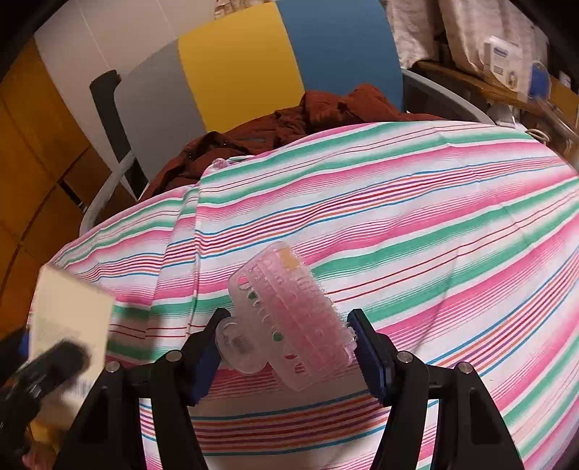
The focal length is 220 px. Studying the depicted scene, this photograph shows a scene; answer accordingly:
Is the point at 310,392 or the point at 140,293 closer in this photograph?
the point at 310,392

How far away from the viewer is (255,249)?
0.20m

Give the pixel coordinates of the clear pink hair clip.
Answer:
(289, 318)

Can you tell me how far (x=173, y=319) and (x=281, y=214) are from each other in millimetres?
145

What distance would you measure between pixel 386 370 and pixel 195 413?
0.14 meters

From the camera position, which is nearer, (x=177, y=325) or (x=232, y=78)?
(x=177, y=325)

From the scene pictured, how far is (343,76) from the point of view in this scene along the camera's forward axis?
1.814 feet

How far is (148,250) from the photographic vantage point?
0.25 metres

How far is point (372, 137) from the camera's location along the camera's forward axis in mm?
253

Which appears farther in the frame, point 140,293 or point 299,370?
point 140,293

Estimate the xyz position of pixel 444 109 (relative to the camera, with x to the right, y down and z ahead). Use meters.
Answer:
(0.462, -0.424, 0.431)

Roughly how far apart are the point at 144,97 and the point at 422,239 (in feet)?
3.22

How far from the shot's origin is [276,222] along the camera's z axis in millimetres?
215

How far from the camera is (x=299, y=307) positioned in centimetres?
9.3

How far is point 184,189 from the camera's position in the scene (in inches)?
12.93

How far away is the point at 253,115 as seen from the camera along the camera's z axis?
66.1 centimetres

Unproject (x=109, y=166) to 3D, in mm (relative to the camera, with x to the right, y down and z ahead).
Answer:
(-1164, -565, 1018)

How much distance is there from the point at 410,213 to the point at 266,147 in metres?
0.47
